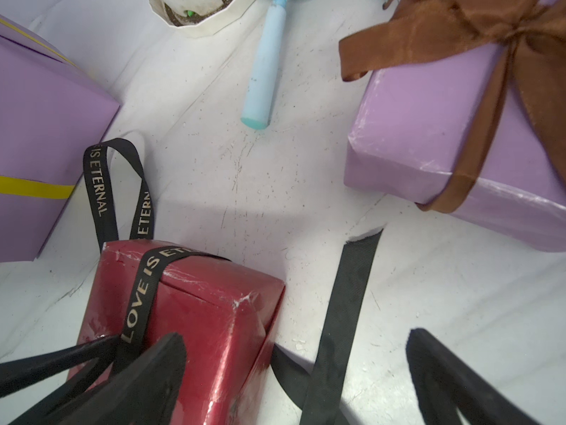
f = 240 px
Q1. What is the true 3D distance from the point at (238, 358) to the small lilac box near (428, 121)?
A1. 16.3 centimetres

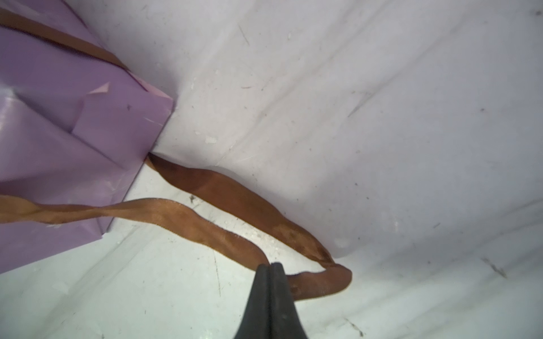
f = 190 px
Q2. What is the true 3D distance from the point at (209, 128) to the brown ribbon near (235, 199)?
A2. 5.1 centimetres

